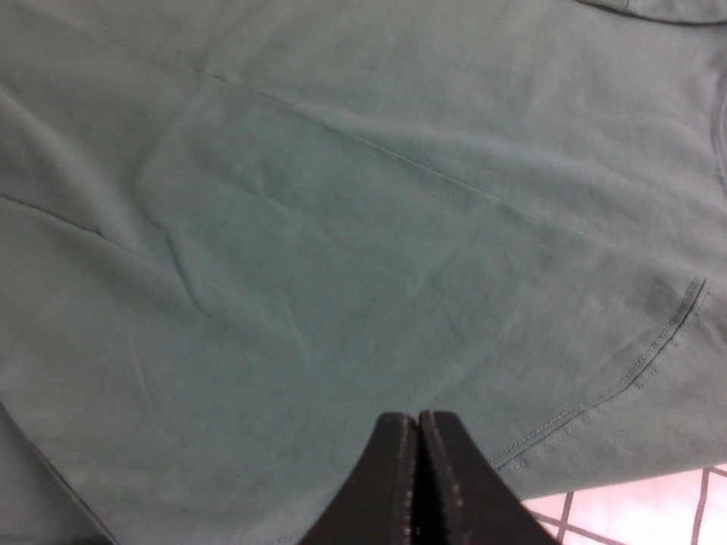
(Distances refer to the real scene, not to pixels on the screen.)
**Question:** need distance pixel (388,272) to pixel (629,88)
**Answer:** Close to 16.3 cm.

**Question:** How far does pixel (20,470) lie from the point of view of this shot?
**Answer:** Somewhere near 27.8 cm.

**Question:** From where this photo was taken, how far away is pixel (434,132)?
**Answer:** About 34.3 cm from the camera.

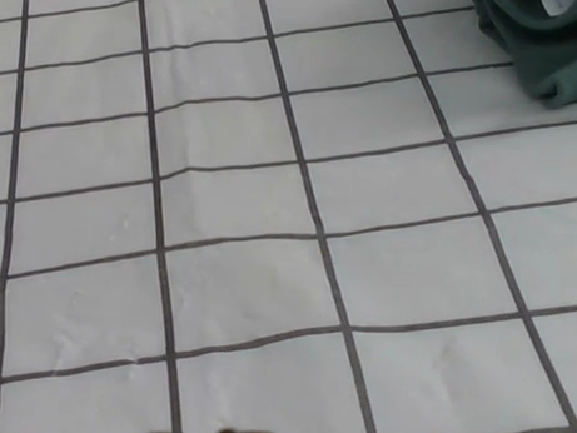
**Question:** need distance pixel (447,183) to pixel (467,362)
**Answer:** Close to 7.2 cm.

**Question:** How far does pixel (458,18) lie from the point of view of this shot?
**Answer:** Somewhere near 41.8 cm.

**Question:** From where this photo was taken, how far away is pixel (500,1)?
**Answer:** About 37.2 cm from the camera.

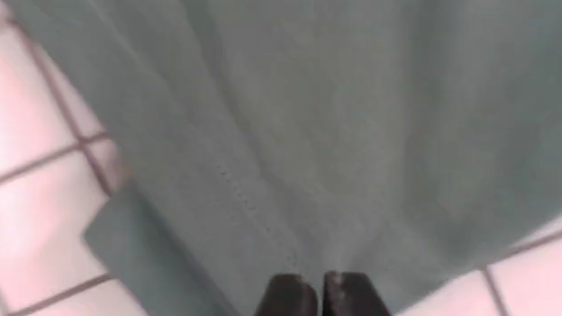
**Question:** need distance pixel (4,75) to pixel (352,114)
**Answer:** Close to 10.1 cm.

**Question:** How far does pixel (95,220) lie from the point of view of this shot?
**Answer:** Somewhere near 24.2 cm.

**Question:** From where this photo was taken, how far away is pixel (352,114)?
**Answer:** About 22.8 cm from the camera.

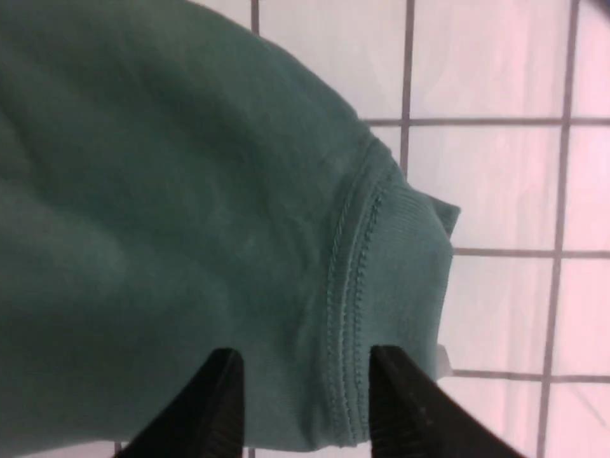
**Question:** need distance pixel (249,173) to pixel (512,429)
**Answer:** Close to 11.7 cm.

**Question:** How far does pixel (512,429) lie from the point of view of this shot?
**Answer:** Somewhere near 18.7 cm.

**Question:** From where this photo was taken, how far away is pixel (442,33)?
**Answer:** About 17.6 cm from the camera.

